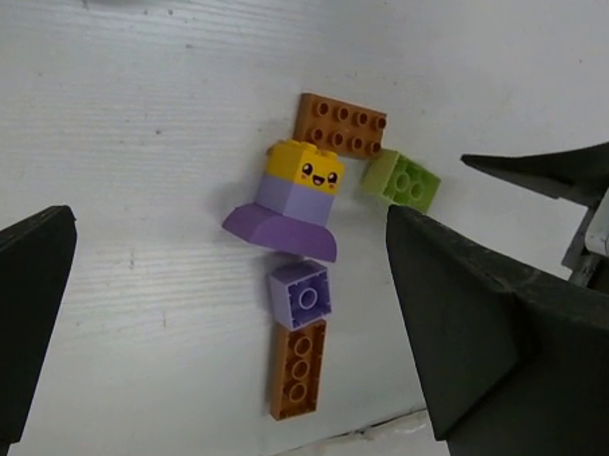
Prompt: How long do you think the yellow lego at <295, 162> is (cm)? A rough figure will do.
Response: 4

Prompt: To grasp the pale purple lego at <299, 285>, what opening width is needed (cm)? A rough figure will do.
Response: 4

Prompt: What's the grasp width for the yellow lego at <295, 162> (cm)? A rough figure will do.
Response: 2

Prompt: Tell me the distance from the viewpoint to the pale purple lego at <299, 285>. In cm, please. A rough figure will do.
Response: 32

